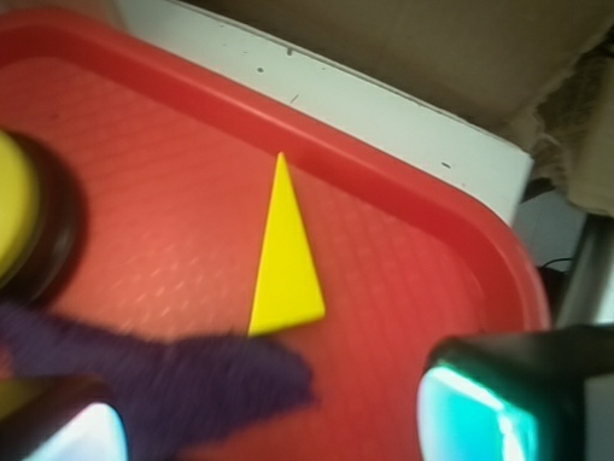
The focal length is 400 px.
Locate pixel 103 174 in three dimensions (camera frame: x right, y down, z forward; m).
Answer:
(-0.091, -0.025, 0.172)

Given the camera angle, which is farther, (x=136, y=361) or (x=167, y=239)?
(x=167, y=239)

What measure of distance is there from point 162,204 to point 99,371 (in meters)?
0.073

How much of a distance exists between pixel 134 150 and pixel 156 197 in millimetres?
26

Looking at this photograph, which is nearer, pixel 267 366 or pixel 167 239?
pixel 267 366

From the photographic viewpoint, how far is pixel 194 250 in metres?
0.166

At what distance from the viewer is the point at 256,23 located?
209 millimetres

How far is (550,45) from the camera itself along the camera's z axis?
15.8 cm

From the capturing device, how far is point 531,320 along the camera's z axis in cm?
15.7

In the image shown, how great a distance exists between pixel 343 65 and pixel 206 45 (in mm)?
70

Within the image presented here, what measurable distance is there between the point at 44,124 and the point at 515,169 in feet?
0.738

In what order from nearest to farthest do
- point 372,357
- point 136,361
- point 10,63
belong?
point 136,361 → point 372,357 → point 10,63

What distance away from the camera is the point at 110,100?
0.183 meters

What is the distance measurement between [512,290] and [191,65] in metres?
0.166

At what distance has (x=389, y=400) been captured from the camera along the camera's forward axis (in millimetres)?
157

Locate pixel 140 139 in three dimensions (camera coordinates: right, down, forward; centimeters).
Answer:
(-7.6, -4.2, 17.8)

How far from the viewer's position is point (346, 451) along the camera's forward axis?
0.492 ft

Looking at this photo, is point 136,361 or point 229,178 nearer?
point 136,361

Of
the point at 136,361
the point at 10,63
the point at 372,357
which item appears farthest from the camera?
the point at 10,63

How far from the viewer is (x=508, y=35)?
16.3cm

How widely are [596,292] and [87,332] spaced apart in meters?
0.208

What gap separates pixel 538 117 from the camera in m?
0.190

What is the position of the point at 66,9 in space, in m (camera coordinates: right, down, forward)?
(-0.114, -0.107, 0.179)
